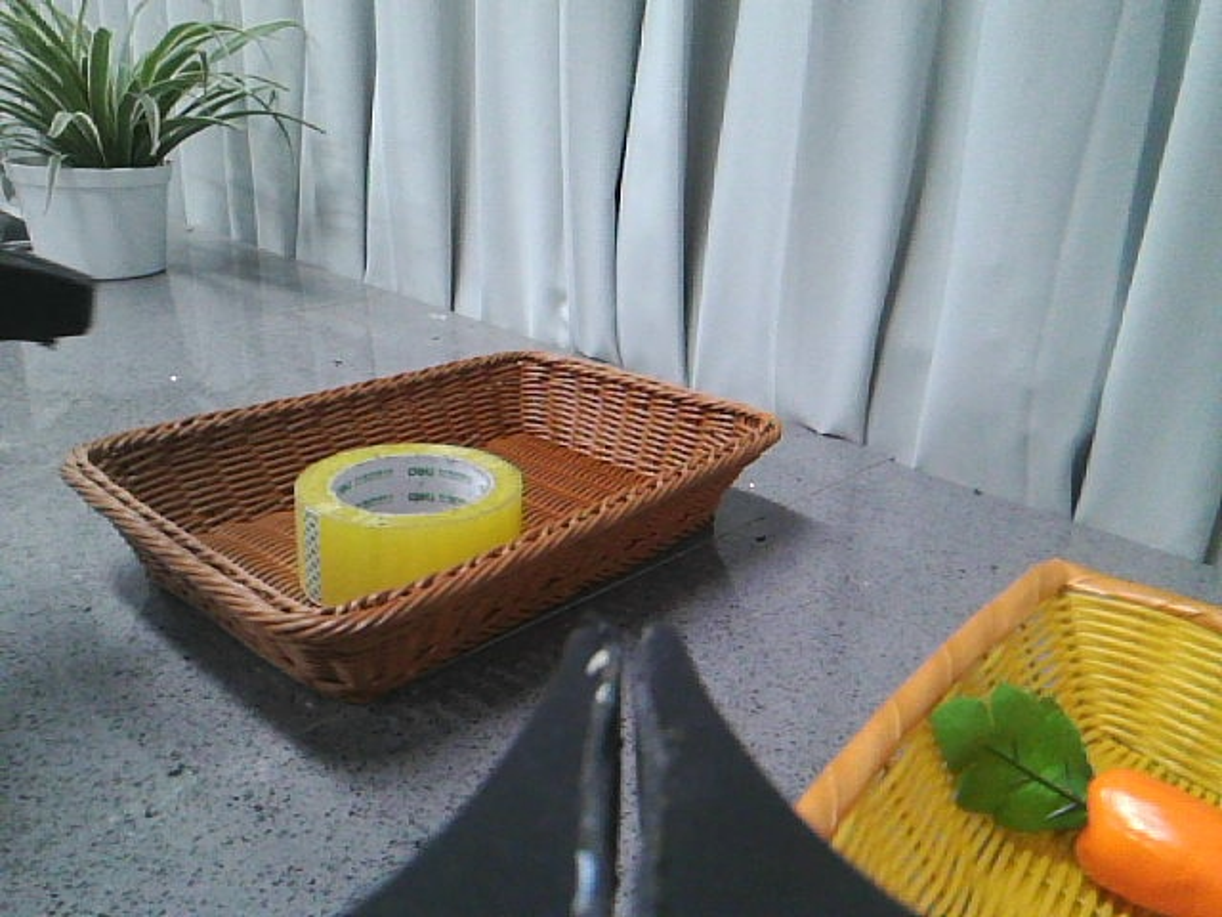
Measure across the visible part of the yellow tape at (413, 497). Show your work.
Real span ≈ 10.9 cm
Opposite edges: (298, 539), (521, 476)
Span in pixels = √((521 − 298)² + (539 − 476)²) = 232 px
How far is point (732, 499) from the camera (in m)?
0.624
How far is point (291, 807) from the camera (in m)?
0.343
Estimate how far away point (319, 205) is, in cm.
122.0
